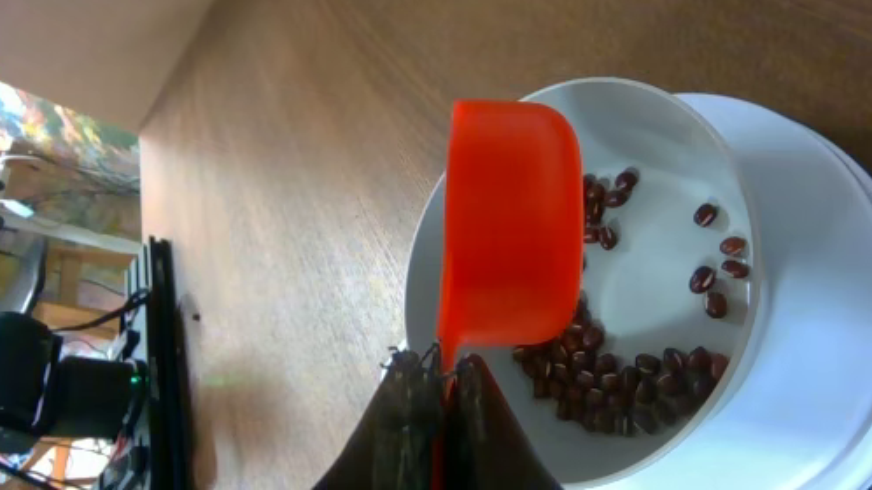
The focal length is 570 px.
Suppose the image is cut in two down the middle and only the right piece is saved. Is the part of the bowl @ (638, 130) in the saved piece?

yes

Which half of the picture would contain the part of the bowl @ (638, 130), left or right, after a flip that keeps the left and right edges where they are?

right

